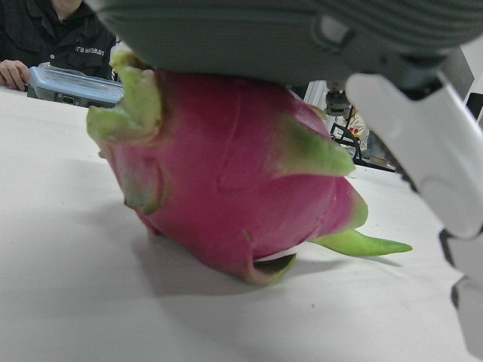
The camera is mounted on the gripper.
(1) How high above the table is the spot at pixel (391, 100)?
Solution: Measured up from the table, the spot at pixel (391, 100) is at 4 in.
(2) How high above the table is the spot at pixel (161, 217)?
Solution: Relative to the table, the height of the spot at pixel (161, 217) is 1 in.
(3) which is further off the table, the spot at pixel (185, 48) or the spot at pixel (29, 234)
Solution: Of the spot at pixel (185, 48) and the spot at pixel (29, 234), the spot at pixel (185, 48) is higher.
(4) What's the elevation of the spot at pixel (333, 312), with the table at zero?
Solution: The spot at pixel (333, 312) is 0 in above the table.
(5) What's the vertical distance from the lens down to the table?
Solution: The lens's height over the table is 4 in.
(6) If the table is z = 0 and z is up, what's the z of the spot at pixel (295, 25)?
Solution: Measured up from the table, the spot at pixel (295, 25) is at 4 in.
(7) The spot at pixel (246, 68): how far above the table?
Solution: Relative to the table, the height of the spot at pixel (246, 68) is 4 in.
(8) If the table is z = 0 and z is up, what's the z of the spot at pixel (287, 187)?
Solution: The spot at pixel (287, 187) is 2 in above the table.
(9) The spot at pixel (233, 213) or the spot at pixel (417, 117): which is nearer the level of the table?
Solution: The one that's lower is the spot at pixel (233, 213).
